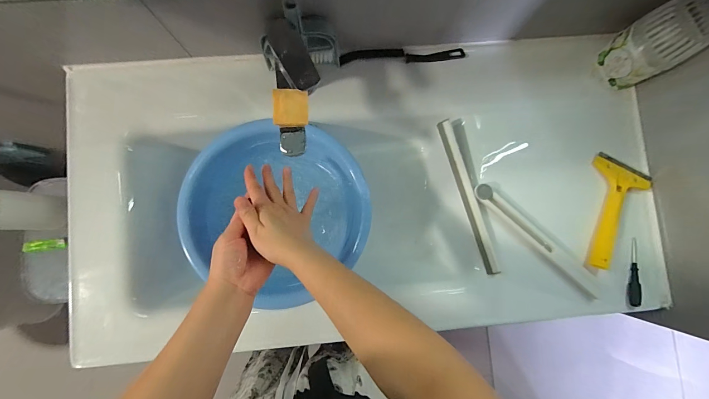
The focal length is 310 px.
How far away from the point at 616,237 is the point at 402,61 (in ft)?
1.638

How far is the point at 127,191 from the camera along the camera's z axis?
548mm

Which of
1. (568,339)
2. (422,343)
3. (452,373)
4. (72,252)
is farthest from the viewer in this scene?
(568,339)

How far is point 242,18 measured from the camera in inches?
23.50

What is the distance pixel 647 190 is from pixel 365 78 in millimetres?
549

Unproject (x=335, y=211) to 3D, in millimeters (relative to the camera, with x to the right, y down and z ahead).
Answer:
(-38, 24, 623)

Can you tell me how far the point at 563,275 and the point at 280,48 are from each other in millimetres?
582

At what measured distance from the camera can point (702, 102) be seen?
1.596ft

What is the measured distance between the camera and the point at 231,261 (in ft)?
1.292

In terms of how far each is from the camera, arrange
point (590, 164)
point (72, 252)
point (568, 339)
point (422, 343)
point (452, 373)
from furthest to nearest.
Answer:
point (568, 339) > point (590, 164) > point (72, 252) > point (422, 343) > point (452, 373)

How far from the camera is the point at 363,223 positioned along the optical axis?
1.783 feet

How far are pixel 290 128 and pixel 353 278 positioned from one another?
0.218 metres

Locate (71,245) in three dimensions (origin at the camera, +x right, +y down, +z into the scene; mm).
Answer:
(-470, 76, 520)

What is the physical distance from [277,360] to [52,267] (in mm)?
449

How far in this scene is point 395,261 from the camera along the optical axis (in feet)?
2.212

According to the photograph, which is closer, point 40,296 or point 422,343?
point 422,343

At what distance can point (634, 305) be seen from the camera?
0.541 meters

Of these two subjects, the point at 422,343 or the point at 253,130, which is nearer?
the point at 422,343

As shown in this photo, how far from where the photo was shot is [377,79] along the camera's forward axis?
0.567 metres

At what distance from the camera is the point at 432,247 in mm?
641

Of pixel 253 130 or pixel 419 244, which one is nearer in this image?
pixel 253 130

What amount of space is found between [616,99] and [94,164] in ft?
3.013

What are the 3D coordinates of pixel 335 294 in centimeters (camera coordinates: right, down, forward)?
(-2.2, 11.0, 36.1)
